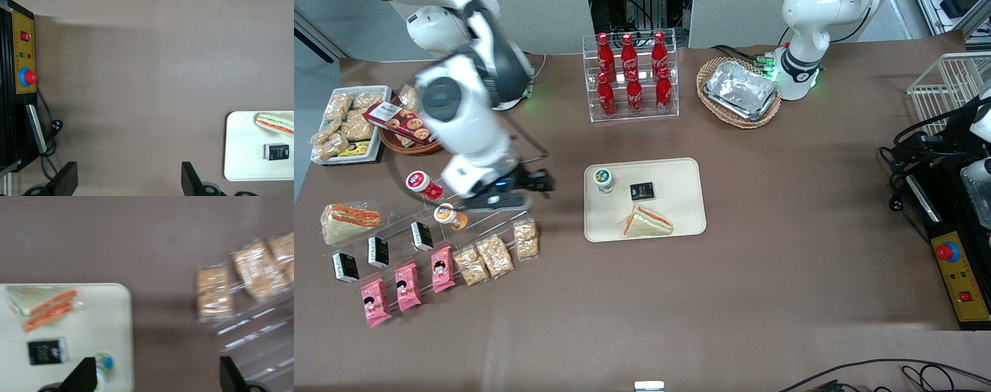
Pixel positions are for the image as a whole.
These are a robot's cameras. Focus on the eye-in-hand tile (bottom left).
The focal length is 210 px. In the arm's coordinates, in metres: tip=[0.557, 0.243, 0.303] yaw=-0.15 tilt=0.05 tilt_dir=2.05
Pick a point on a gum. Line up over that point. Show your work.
Gum: at (103, 372)
Going straight down, the gripper lands at: (173, 297)
Error right in the picture ≈ -0.158 m
Error up in the picture ≈ -0.162 m
Picture right, in the arm's axes = (cos(yaw), sin(yaw)) = (cos(-0.15), sin(-0.15)) = (0.989, -0.149)
Picture up, in the arm's axes = (-sin(yaw), cos(yaw)) = (0.149, 0.989)
Move = error right × picture right + error up × picture up = -0.158 × (0.989, -0.149) + (-0.162) × (0.149, 0.989) = (-0.180, -0.137) m
Goal = tip + move = (0.557, 0.243) + (-0.180, -0.137) = (0.377, 0.106) m
Distance to move = √((-0.180)² + (-0.137)²) = 0.226 m
Already lined up (within 0.02 m)? 0.226 ≥ 0.02, so no
